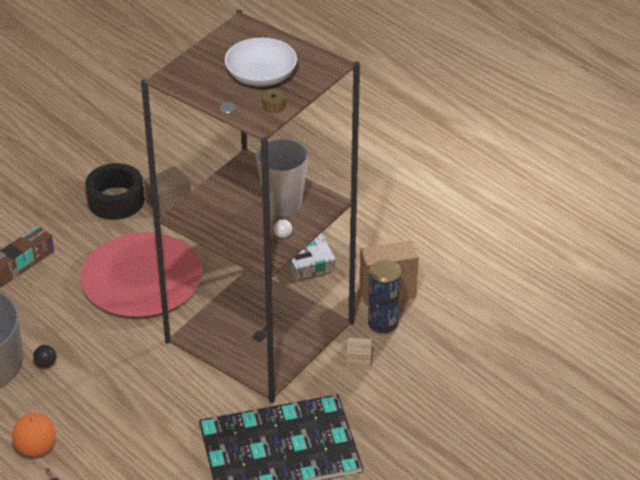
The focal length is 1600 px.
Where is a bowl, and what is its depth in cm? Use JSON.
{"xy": [260, 61], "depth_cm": 240.7}
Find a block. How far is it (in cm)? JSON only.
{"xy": [358, 354], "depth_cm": 268.4}
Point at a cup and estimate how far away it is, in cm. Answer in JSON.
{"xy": [285, 175], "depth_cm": 249.7}
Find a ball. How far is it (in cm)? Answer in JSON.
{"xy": [44, 356], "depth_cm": 268.3}
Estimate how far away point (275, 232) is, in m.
2.52
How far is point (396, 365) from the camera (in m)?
2.72
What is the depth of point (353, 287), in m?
2.72
